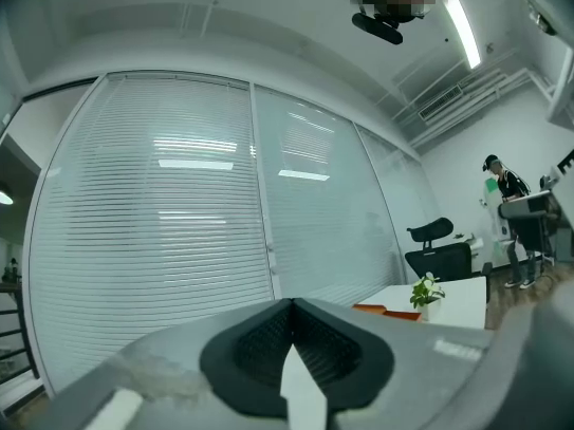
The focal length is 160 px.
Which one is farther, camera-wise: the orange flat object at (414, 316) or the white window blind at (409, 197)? It would be the white window blind.
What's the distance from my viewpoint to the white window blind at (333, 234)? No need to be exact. It's about 85 cm away.
